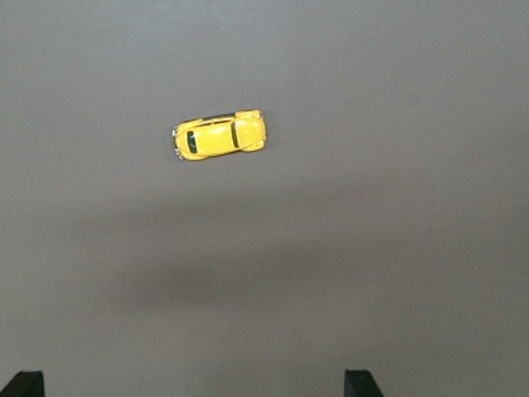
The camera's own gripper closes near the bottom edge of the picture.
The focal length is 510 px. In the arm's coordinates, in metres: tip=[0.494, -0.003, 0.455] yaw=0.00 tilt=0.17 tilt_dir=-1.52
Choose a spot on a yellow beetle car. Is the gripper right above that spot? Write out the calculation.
Yellow beetle car: pixel (216, 135)
Spot straight below the gripper: (214, 146)
Error right in the image ≈ 0.002 m
Error up in the image ≈ 0.013 m
Image right, in the arm's axes = (cos(yaw), sin(yaw)) = (cos(0.00), sin(0.00)) = (1.000, 0.000)
Image up, in the arm's axes = (-sin(yaw), cos(yaw)) = (0.000, 1.000)
Move = error right × image right + error up × image up = 0.002 × (1.000, 0.000) + 0.013 × (0.000, 1.000) = (0.002, 0.013) m
Goal = tip + move = (0.494, -0.003) + (0.002, 0.013) = (0.496, 0.010) m
Length of the move = √(0.002² + 0.013²) = 0.013 m
Lined up (within 0.02 m)? 0.013 < 0.02, so yes
